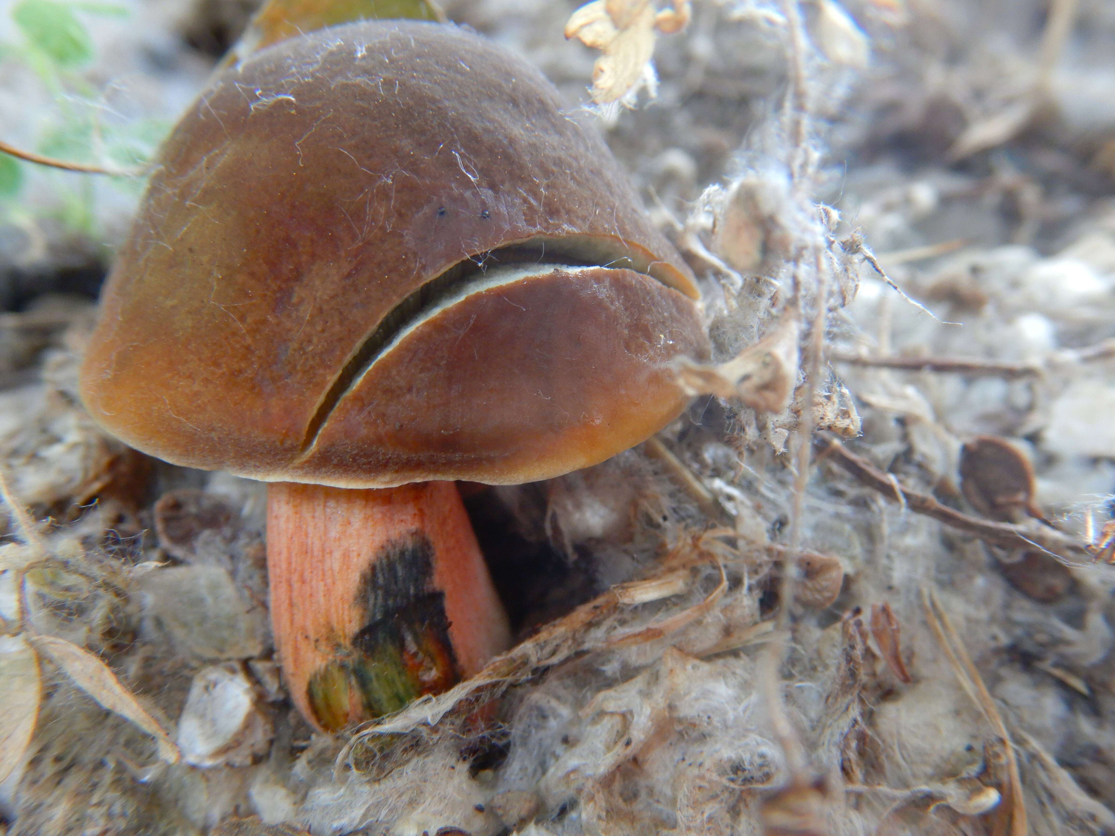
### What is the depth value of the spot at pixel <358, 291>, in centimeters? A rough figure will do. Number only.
6

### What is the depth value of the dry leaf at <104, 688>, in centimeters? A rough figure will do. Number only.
7

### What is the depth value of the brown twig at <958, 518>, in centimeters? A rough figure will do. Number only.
9

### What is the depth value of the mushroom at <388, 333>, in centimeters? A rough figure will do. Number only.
6

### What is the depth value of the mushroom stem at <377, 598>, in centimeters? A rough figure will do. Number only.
7

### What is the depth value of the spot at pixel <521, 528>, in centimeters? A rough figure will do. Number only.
9

